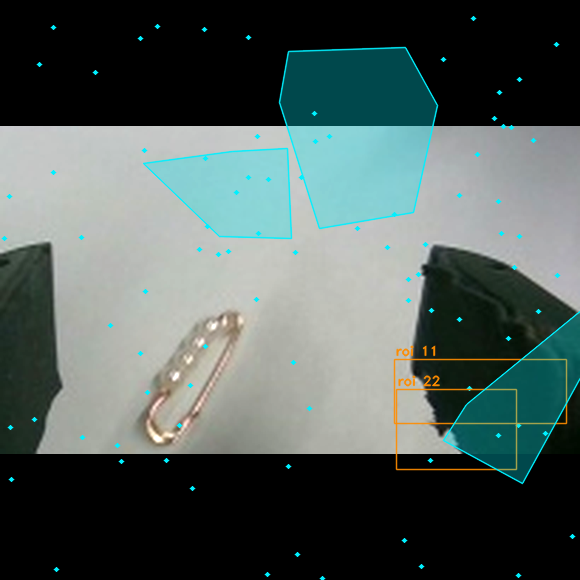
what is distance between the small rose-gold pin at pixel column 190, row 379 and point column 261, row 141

Approx. 85 mm.

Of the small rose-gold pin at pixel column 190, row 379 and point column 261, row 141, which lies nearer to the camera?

The small rose-gold pin at pixel column 190, row 379.

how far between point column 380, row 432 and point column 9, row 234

Approx. 102 mm.

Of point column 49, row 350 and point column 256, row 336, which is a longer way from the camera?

Point column 256, row 336.

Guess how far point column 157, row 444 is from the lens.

Approx. 129 mm.

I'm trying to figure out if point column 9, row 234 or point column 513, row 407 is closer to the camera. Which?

Point column 513, row 407.

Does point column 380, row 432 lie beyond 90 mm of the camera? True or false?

True.

